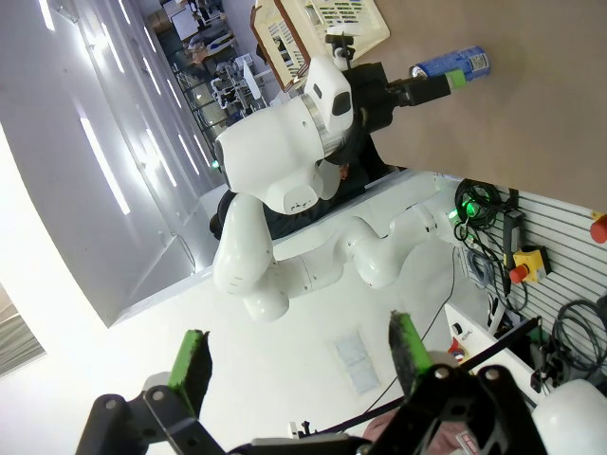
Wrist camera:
In the depth comparison of the spot at pixel (x=131, y=142) and the spot at pixel (x=209, y=193), the closer one is the spot at pixel (x=131, y=142).
distance from the spot at pixel (x=229, y=424) to the spot at pixel (x=131, y=142) is roughly 3.6m
Along the camera's viewing axis, the spot at pixel (x=84, y=84) is 3.2m out.
The spot at pixel (x=49, y=441) sits 1.8m from the camera.
Going straight from the spot at pixel (x=200, y=192) to the spot at pixel (x=36, y=392) covers 4.5m.
